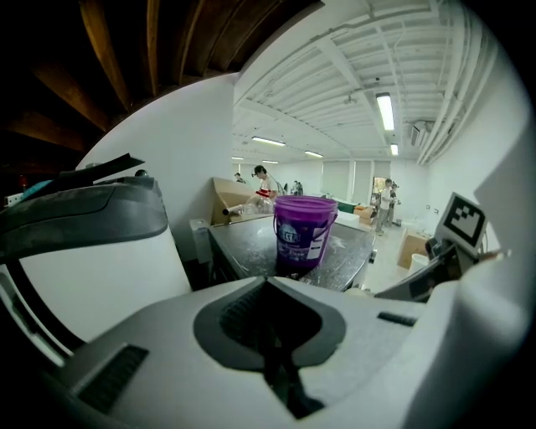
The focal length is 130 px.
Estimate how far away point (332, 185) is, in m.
5.147
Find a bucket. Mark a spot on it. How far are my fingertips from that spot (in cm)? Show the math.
Where the fingertips would meet: at (274, 272), depth: about 11.0 cm
Bucket: at (304, 221), depth: about 25.7 cm
Ahead = object depth - fingertip depth = 25.7 - 11.0 = 14.7 cm
Right of the fingertips: about 7.3 cm
Down from the fingertips: about -3.8 cm
Straight-line distance = sqrt(ahead^2 + right^2 + down^2) = sqrt(14.7^2 + 7.3^2 + (-3.8)^2) = 16.8 cm
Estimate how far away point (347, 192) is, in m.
4.802
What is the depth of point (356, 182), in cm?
459.5
